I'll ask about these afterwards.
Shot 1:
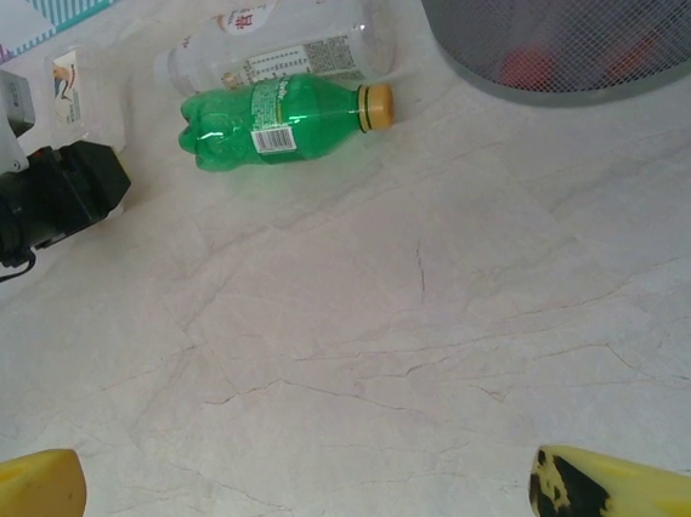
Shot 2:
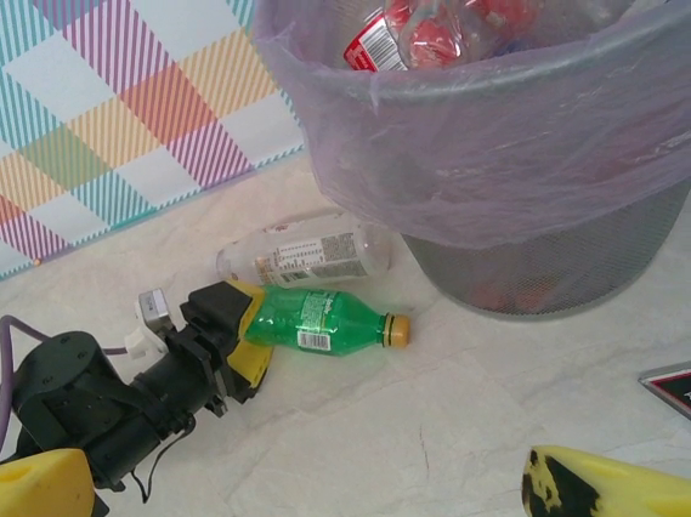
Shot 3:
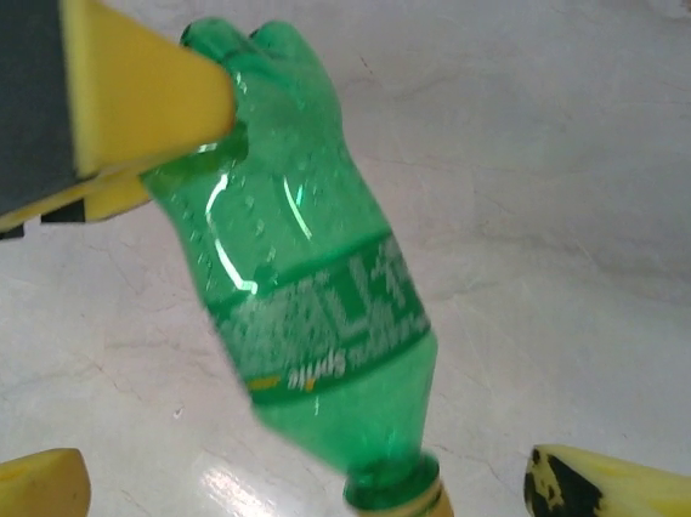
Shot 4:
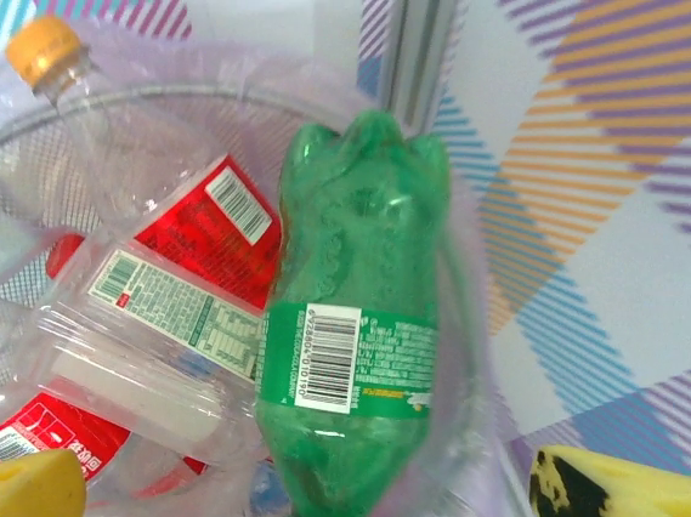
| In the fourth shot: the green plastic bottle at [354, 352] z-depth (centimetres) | 14.4 |
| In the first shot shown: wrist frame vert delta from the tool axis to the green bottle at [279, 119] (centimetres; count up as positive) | +3.5 |
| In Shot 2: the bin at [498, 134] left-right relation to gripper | right |
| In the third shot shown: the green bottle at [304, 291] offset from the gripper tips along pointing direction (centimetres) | 4.0 |
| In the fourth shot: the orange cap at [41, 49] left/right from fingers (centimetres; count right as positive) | -10.8 |
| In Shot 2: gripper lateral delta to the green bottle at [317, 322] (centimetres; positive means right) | +1.5 |
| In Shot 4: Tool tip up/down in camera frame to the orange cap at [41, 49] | up |
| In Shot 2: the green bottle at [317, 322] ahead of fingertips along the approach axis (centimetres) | 30.8 |
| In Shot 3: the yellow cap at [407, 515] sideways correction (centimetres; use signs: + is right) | +3.0 |
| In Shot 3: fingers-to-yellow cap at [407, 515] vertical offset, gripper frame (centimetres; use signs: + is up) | -4.6 |
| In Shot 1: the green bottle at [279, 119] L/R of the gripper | left |
